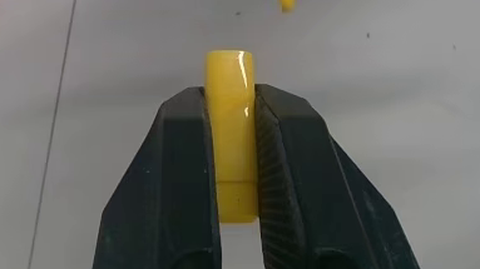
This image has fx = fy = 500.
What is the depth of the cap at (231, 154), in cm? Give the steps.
Actual span: about 3.2 cm
Endpoints: (228, 50), (233, 222)
Span in pixels = sqrt((233 - 228)^2 + (222 - 50)^2) = 172 px
Depth = focal length * actual span / span in pixels = 500 * 3.2 / 172 = 9.3 cm
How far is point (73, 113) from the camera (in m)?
0.26
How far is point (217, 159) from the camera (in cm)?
9.1
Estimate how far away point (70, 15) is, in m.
0.30
